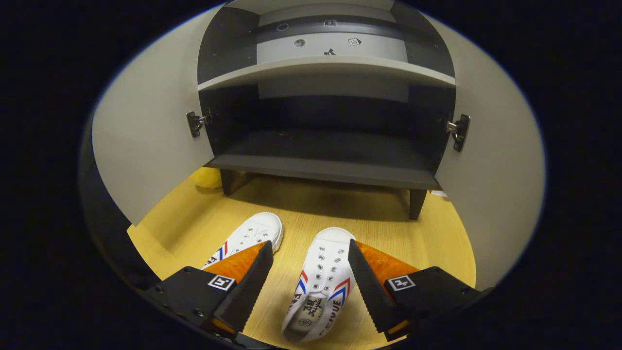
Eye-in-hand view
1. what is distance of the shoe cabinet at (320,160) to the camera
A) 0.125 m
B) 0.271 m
B
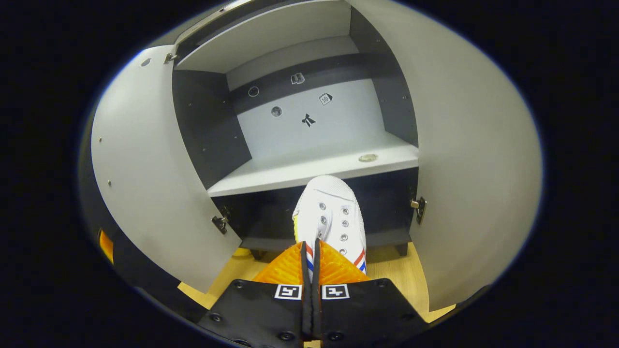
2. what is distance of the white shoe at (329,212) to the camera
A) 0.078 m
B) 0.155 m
B
